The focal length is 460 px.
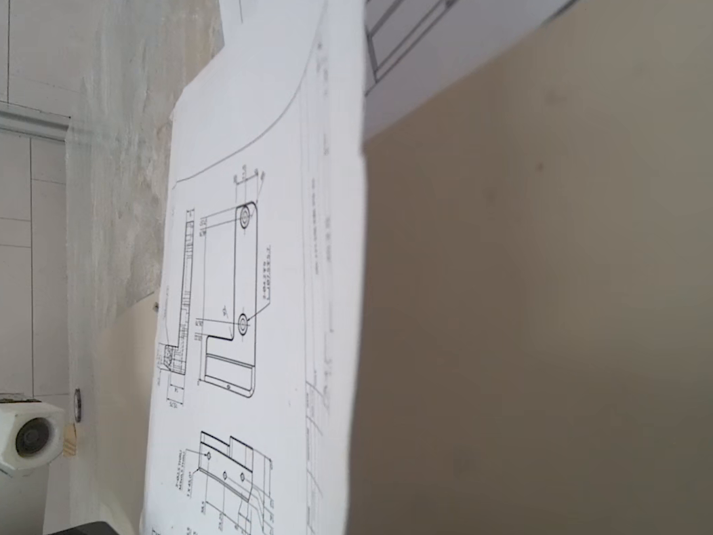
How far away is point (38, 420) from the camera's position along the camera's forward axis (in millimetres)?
178

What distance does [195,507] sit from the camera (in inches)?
6.71

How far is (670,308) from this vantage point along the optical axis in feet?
0.209

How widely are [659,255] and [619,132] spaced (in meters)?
0.018

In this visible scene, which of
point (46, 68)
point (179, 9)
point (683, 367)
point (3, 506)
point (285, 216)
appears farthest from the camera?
point (46, 68)

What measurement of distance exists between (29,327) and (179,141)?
623 mm

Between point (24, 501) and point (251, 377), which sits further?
point (24, 501)

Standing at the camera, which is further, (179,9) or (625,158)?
(179,9)

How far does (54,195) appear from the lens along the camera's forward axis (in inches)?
28.24

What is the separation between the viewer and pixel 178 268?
209 mm

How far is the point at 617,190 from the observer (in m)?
0.070

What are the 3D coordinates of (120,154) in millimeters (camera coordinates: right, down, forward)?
(-191, -83, 368)

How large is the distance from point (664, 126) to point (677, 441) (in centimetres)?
4.0

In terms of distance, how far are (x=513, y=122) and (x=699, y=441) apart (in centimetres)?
5.4

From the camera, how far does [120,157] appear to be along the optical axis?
1.208ft

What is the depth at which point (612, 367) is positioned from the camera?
0.225 ft

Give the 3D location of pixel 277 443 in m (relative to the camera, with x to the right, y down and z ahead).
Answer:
(-0.024, 0.049, 0.129)

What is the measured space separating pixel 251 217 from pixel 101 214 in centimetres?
36.0

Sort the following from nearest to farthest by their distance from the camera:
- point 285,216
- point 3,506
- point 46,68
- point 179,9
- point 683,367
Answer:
point 683,367 < point 285,216 < point 3,506 < point 179,9 < point 46,68

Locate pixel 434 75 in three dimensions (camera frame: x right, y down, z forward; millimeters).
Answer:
(15, -36, 100)

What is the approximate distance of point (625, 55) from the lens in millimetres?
71

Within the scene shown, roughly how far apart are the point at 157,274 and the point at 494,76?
0.728 ft

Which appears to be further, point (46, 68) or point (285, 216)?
point (46, 68)
